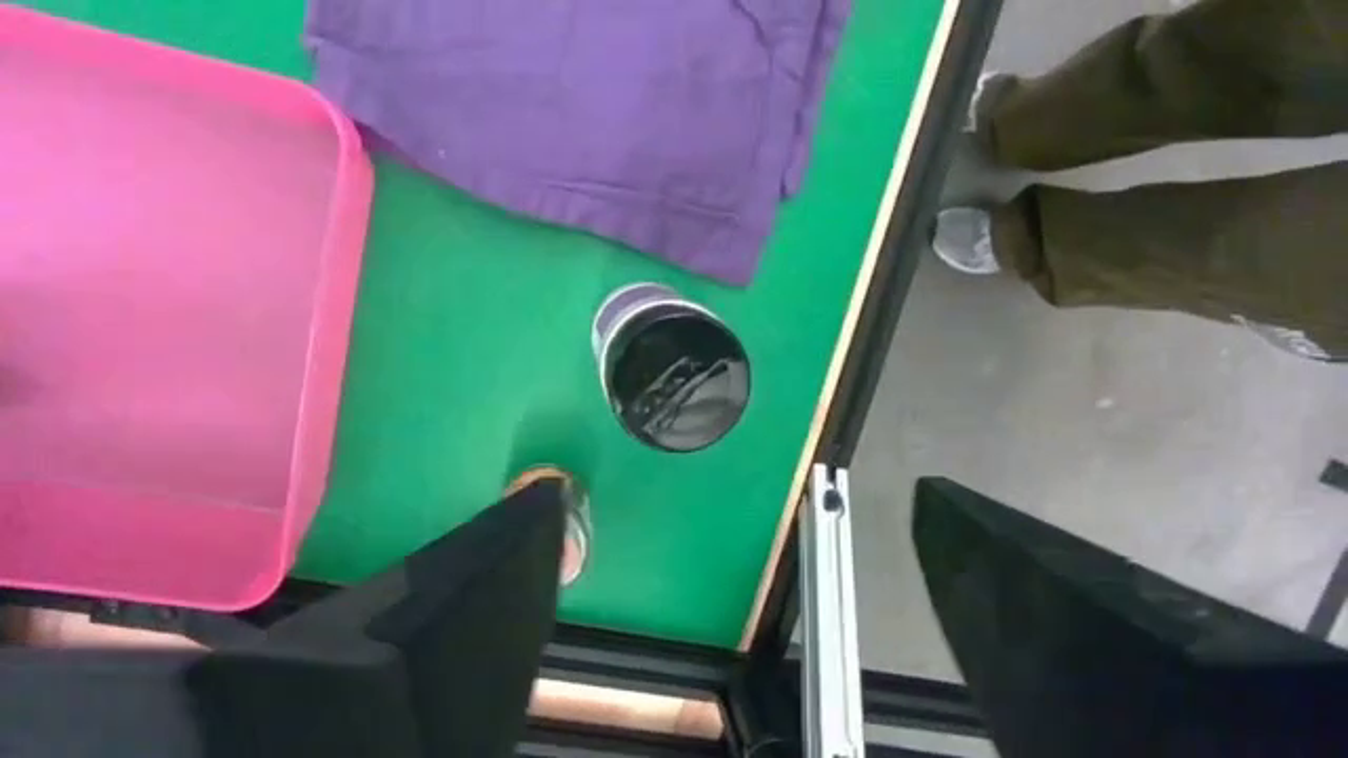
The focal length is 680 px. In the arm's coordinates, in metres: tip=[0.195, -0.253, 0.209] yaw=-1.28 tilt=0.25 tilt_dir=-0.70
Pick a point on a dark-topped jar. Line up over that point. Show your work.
Dark-topped jar: pixel (675, 377)
Going straight down, the gripper lands at: (650, 385)
Error right in the image ≈ 0.007 m
Error up in the image ≈ 0.002 m
Image right, in the arm's axes = (cos(yaw), sin(yaw)) = (cos(-1.28), sin(-1.28)) = (0.287, -0.958)
Image up, in the arm's axes = (-sin(yaw), cos(yaw)) = (0.958, 0.287)
Move = error right × image right + error up × image up = 0.007 × (0.287, -0.958) + 0.002 × (0.958, 0.287) = (0.004, -0.006) m
Target = tip + move = (0.195, -0.253) + (0.004, -0.006) = (0.199, -0.259) m
Distance to move = √(0.004² + (-0.006)²) = 0.007 m
Lined up already (within 0.02 m)? 0.007 < 0.02, so yes
